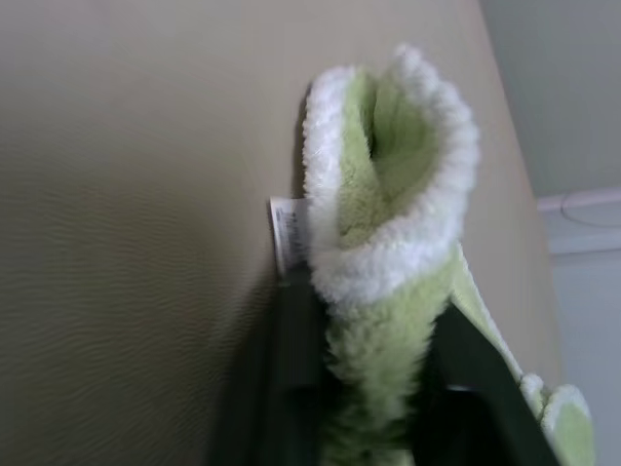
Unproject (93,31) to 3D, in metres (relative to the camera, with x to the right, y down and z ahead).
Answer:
(-0.039, -0.036, 0.072)

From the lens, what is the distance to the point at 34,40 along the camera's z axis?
0.064 metres

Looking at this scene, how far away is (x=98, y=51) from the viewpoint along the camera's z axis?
0.237ft

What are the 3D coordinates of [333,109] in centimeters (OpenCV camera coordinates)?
(0.6, -3.2, 10.4)

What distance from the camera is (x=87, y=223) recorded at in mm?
66

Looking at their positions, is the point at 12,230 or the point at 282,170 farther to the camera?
the point at 282,170

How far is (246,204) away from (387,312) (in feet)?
0.146

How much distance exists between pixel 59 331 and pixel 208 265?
0.093 ft

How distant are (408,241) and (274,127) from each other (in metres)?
0.054

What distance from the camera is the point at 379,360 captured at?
6.0 cm

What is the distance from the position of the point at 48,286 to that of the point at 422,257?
58mm

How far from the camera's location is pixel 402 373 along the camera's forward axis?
0.060 metres

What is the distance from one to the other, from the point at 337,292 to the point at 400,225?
15mm

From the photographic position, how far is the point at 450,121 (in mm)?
89

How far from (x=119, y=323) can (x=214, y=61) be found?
0.061 metres

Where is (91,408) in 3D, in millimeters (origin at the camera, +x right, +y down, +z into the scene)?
(-35, 28, 63)

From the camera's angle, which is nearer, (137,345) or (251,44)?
(137,345)

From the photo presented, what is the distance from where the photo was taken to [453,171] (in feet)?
0.251

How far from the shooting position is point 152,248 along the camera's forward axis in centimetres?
7.3

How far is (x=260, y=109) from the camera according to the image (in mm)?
100
